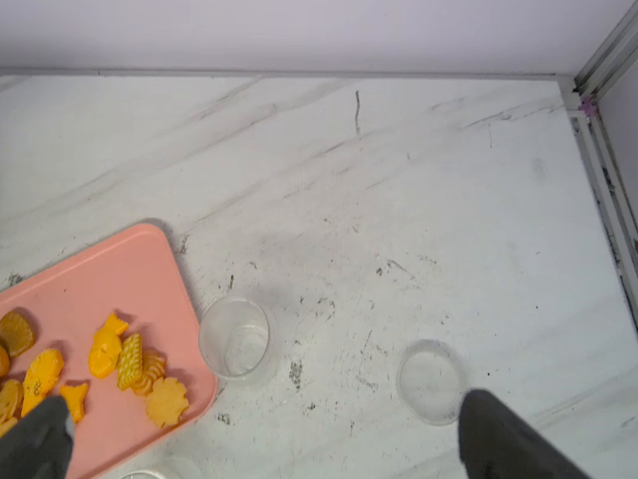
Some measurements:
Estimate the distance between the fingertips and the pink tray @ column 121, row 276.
43.4 centimeters.
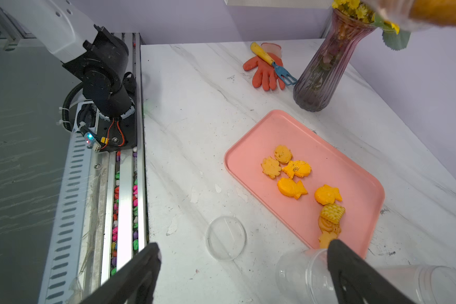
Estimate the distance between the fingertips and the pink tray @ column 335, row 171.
37.1 centimeters.
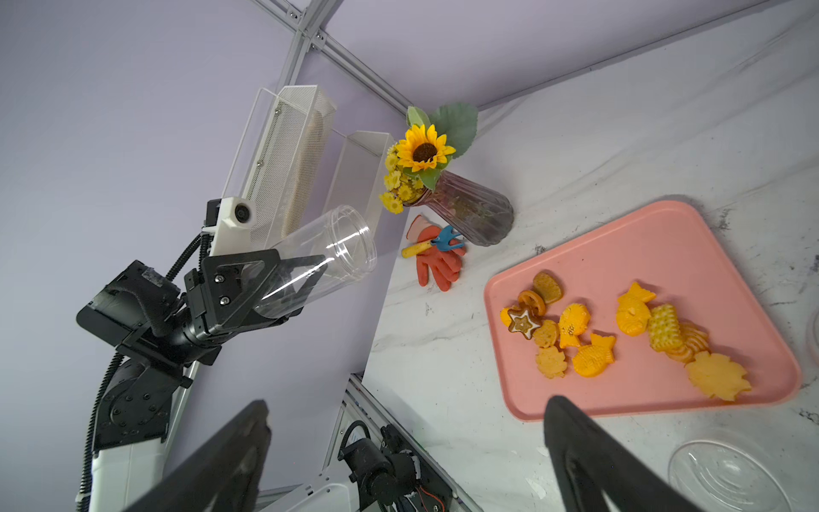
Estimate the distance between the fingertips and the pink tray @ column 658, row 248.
42.2 centimeters.
